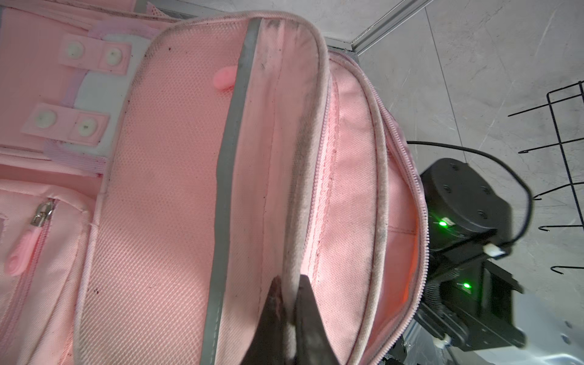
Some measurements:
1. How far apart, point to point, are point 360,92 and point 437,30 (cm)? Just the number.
58.2
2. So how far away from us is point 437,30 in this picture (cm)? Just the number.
51.4
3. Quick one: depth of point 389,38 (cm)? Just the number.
59.5
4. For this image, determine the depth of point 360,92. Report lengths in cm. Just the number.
13.1
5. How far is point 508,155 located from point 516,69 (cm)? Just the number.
17.1
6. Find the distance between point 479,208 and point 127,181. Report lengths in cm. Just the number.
24.8
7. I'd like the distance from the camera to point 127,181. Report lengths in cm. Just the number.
13.7
